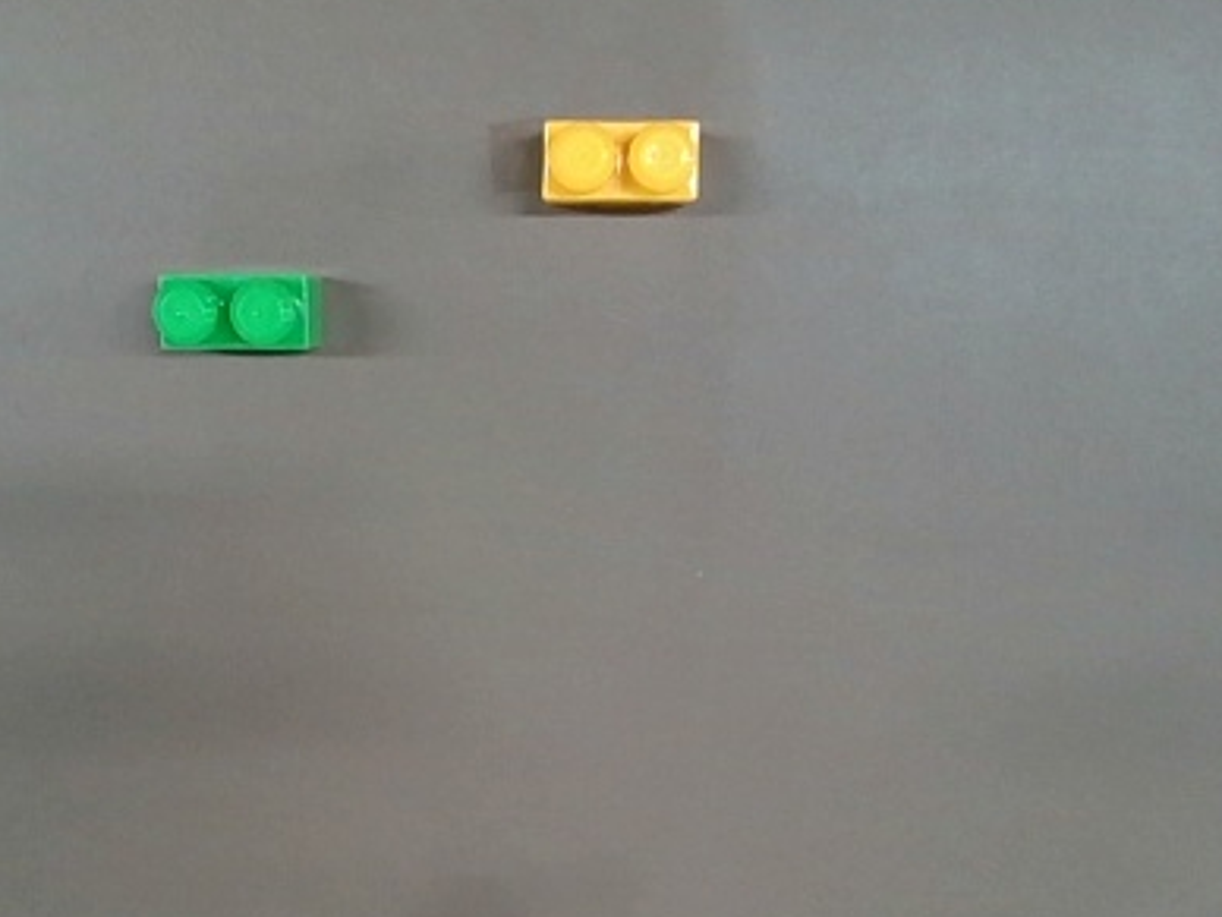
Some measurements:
[request] Tap the yellow block at (599, 162) on its left side, camera view. Does the yellow block at (599, 162) end up closer or farther, relative to the green brick at (209, 310)?
[1] closer
[2] farther
[reply] 2
[request] Would sliding the yellow block at (599, 162) a little rightward in the image bring it nearer to the green brick at (209, 310)?
[1] yes
[2] no
[reply] 2
